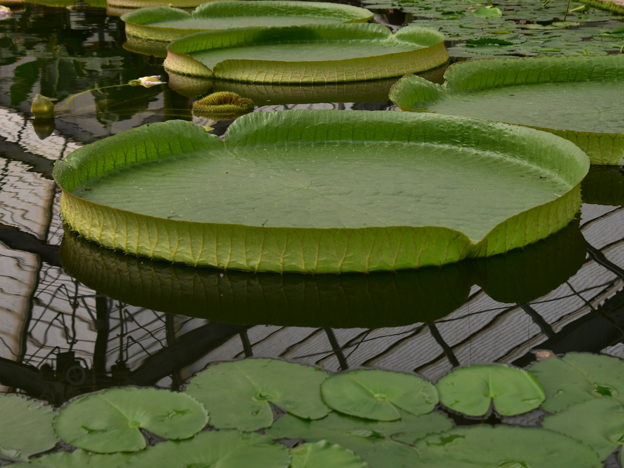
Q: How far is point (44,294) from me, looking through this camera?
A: 7.7 ft
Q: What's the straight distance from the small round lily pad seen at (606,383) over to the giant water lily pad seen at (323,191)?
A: 3.1 ft
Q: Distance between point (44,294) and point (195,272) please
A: 1.0 ft
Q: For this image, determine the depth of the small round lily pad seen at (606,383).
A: 6.5 ft
